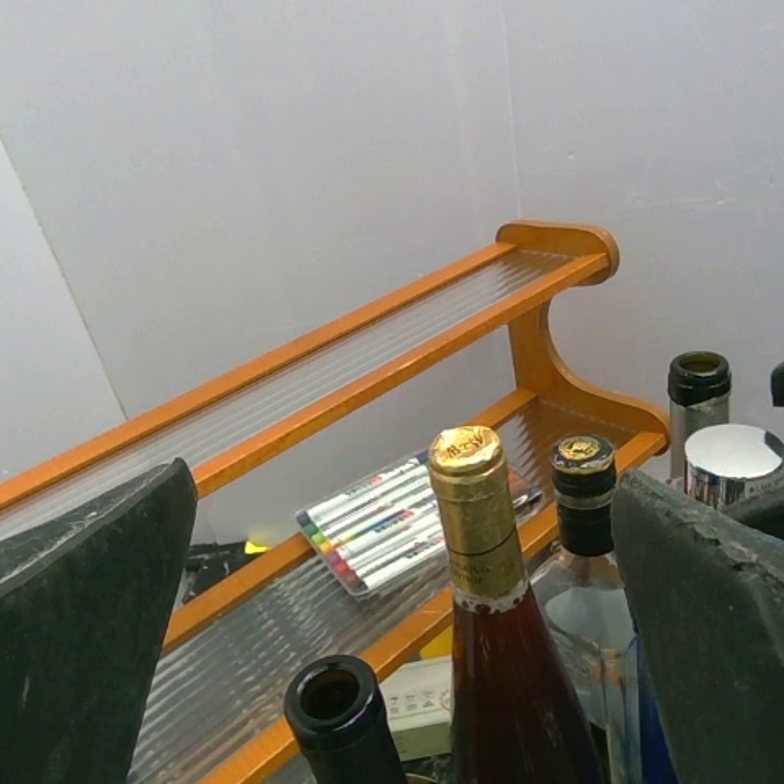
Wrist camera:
Input: My fingers vs the dark bottle at <337, 711>: how far apart, left to right, in millimeters? Answer in JSON. Positive means right.
Output: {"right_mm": -20}
